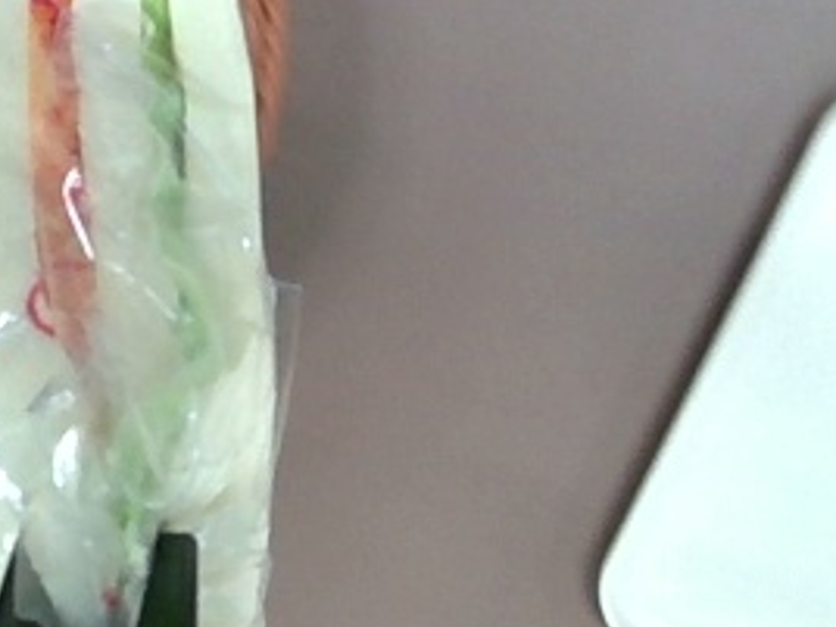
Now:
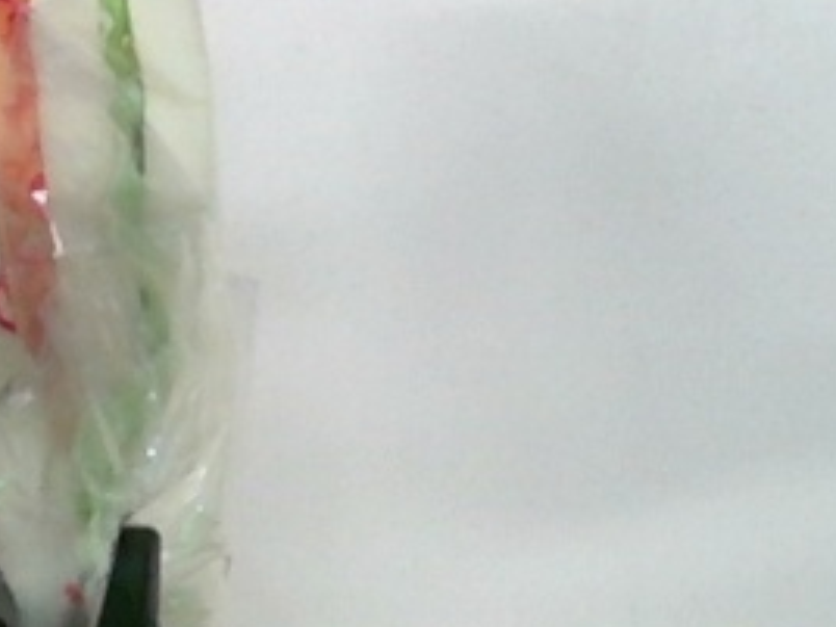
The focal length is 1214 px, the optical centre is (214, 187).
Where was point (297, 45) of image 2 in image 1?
out of view
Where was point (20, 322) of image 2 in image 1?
moved
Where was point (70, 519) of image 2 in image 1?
moved
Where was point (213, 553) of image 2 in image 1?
moved
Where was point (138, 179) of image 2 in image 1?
moved
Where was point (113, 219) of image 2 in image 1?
moved
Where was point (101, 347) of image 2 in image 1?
moved
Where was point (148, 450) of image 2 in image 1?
moved
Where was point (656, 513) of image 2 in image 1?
out of view
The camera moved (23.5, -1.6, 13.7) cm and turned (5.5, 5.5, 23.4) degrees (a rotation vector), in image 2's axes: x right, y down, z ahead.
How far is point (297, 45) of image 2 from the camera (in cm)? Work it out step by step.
Match in image 1: out of view, so can't triangulate
Depth by eye ≈ 34.9 cm
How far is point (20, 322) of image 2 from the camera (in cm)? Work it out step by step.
Match in image 1: it moved, so can't triangulate
Depth by eye ≈ 15.0 cm
